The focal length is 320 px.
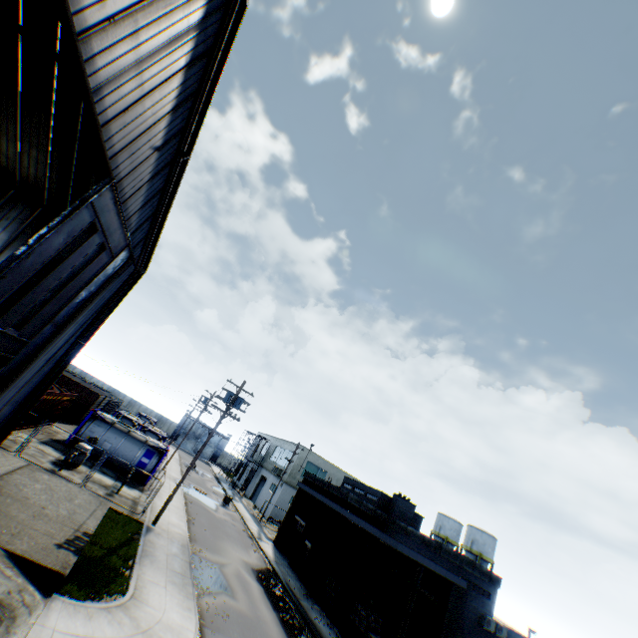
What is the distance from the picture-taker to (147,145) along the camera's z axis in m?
11.0

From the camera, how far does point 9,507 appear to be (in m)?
11.6

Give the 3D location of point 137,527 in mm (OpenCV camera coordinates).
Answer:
(-9963, 11437, 17469)

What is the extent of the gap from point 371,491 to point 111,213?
95.7 feet

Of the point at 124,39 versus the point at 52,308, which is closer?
the point at 124,39

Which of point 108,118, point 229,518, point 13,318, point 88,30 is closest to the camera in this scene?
point 88,30

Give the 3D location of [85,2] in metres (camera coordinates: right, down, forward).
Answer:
(-4.56, -6.17, 6.22)

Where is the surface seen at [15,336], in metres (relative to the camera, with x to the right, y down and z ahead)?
(-10.52, 0.60, 11.05)

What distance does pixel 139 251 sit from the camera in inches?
643

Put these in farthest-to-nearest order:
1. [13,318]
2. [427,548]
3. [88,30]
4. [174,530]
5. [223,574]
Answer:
1. [427,548]
2. [174,530]
3. [223,574]
4. [13,318]
5. [88,30]

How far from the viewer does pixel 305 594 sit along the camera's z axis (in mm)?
22297

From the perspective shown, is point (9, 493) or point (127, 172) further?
point (9, 493)

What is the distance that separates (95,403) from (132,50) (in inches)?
1401

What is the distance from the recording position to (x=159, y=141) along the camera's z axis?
37.8ft

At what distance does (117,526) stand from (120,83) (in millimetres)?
19133

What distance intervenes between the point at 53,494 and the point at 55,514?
6.68ft

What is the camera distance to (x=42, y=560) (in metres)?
9.95

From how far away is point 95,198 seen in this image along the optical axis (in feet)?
33.1

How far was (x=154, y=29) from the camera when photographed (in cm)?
811

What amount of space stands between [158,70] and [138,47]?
3.89ft

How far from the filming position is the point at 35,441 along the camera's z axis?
851 inches

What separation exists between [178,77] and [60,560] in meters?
16.1
